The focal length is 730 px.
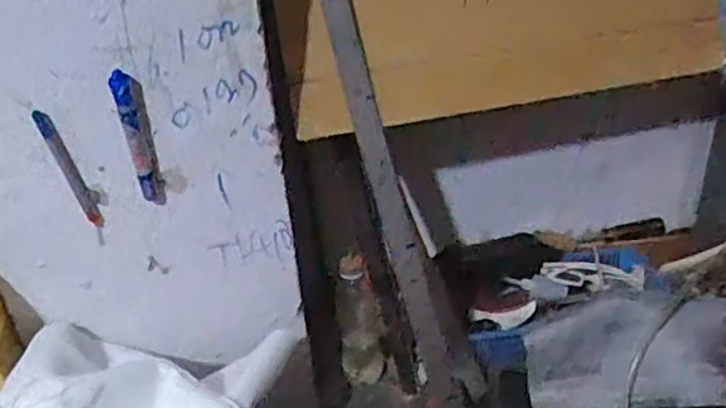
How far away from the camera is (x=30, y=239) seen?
28.44 inches

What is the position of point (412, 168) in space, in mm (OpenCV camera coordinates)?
(67, -48, 1010)

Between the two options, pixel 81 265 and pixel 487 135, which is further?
pixel 487 135

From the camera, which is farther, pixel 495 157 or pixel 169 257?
pixel 495 157

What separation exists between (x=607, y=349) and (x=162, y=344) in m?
0.543

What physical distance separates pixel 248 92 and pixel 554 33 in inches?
18.78

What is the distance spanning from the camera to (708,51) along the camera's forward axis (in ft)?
3.653

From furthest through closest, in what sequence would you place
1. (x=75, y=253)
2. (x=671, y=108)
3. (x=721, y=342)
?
(x=671, y=108), (x=721, y=342), (x=75, y=253)

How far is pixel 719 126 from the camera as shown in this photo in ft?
3.339

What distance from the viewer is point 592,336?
2.994 feet

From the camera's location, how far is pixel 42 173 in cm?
69.0

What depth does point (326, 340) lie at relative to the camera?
0.974 metres

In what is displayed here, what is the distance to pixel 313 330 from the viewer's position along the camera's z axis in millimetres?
969

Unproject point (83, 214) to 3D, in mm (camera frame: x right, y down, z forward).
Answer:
(-280, 10, 718)

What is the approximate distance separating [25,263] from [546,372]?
0.627 metres

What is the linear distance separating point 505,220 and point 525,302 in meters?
0.130

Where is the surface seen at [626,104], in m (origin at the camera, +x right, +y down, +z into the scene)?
(0.333, -0.125, 0.942)

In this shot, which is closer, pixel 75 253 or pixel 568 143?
pixel 75 253

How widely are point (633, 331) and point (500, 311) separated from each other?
178mm

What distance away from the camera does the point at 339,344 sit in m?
0.979

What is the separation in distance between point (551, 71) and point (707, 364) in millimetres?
459

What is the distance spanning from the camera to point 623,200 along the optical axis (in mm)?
1066

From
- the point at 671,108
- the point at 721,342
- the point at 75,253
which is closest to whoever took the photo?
the point at 75,253
